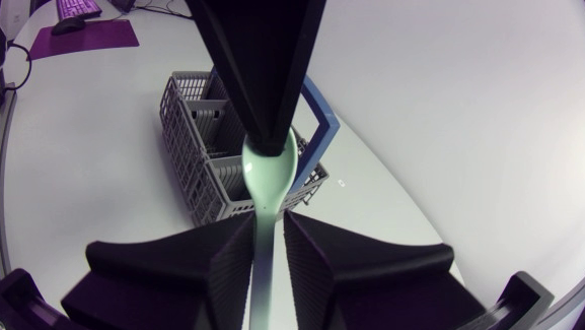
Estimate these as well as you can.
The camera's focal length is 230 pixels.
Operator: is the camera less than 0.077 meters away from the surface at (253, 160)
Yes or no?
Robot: no
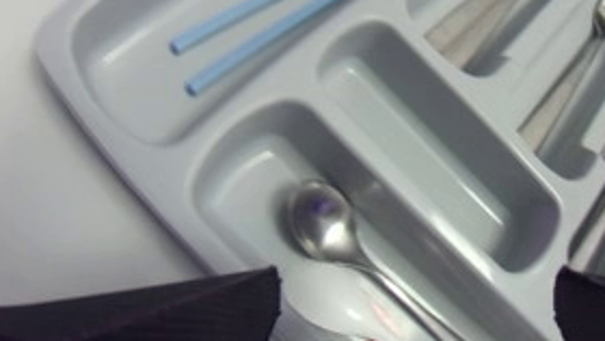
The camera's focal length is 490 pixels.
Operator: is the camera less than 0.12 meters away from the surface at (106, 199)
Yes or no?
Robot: no
